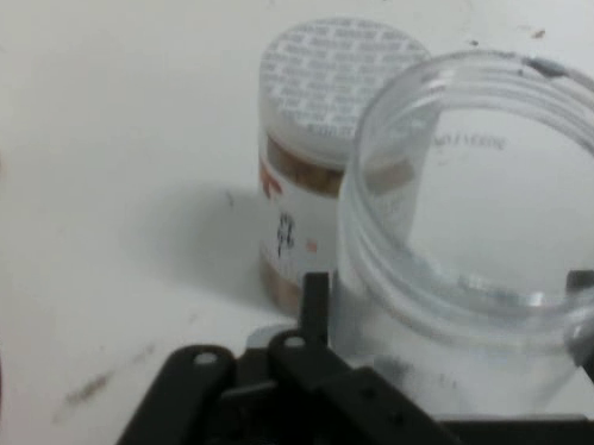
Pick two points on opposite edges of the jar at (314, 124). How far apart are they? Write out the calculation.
Actual size ≈ 10.1 cm
Opposite edges: (261, 247), (360, 20)
Size in pixels = √((360 − 261)² + (247 − 20)²) = 248 px
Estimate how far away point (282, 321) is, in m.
0.32
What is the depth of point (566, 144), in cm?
18.2
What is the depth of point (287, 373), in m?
0.13
